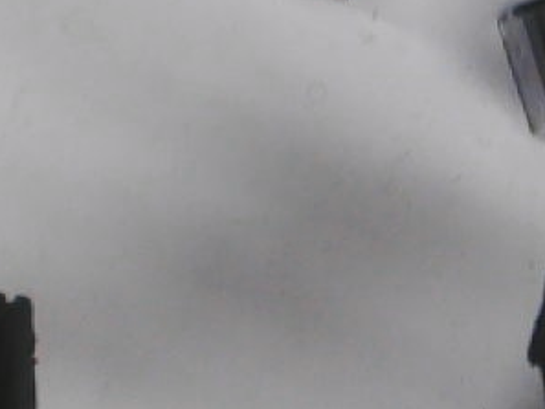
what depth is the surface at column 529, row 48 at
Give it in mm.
About 220 mm from the camera.
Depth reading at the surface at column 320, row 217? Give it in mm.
About 250 mm.
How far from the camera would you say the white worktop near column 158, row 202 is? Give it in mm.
Maybe 250 mm.
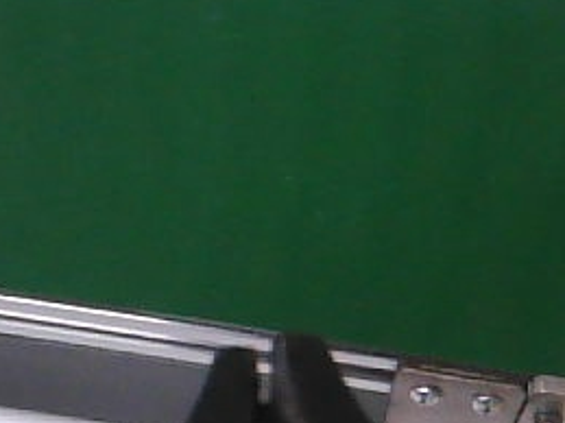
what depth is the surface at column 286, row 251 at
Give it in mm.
About 297 mm from the camera.
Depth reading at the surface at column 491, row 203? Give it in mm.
About 309 mm.
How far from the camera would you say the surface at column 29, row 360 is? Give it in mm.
Maybe 311 mm.
